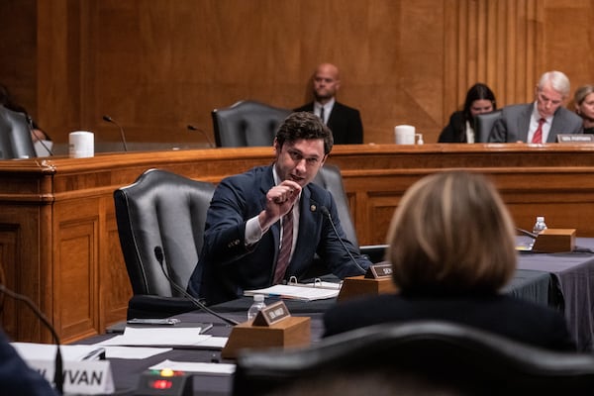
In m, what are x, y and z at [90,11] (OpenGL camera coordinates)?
(-1.81, 1.63, -13.14)

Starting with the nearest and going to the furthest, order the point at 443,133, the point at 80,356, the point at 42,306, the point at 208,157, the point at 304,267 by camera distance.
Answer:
the point at 80,356 < the point at 304,267 < the point at 42,306 < the point at 208,157 < the point at 443,133

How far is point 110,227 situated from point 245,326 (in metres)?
4.24

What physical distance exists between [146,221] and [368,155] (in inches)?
163

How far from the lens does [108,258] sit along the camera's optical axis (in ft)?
25.3

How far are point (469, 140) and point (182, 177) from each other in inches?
227

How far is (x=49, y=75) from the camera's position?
42.5 feet

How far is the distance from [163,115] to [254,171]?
719 centimetres

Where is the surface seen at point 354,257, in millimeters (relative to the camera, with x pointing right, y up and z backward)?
(227, -234, -5868)

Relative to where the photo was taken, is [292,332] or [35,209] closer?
[292,332]

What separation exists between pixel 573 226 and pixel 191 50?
15.3ft

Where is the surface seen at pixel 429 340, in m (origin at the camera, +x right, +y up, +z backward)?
(0.17, -0.19, -1.98)

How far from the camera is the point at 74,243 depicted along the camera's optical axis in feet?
23.8

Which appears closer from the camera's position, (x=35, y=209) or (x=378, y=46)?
(x=35, y=209)

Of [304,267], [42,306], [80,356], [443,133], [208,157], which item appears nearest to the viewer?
[80,356]

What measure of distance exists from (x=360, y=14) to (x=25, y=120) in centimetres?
401

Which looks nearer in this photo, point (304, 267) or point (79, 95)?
point (304, 267)

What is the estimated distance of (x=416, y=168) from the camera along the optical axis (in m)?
9.47

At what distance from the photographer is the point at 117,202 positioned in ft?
17.6

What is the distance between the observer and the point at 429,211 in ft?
8.22

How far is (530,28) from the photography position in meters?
12.1

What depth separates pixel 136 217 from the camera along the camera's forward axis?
17.6 ft

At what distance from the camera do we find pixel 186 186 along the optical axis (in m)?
5.81
